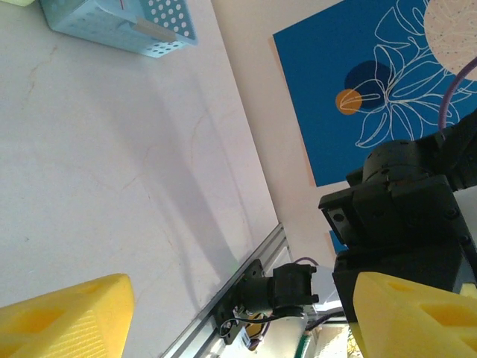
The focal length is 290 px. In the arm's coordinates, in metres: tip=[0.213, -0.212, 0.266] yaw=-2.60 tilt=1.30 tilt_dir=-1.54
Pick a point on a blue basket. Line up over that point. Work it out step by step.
Blue basket: pixel (150, 27)
Spot straight below the gripper: left of the image
Gap right in the image ≈ 0.043 m
Gap up in the image ≈ 0.341 m
Image right, in the arm's axes = (cos(yaw), sin(yaw)) = (cos(-2.60), sin(-2.60)) = (-0.857, -0.516)
Image up, in the arm's axes = (-sin(yaw), cos(yaw)) = (0.516, -0.857)
Move = gap right * image right + gap up * image up = 0.043 * (-0.857, -0.516) + 0.341 * (0.516, -0.857) = (0.139, -0.314) m
Goal = tip + move = (0.213, -0.212) + (0.139, -0.314) = (0.352, -0.526) m
Length of the move = sqrt(0.139^2 + (-0.314)^2) = 0.343 m
Lined up before the move (within 0.02 m)? 0.343 >= 0.02, so no
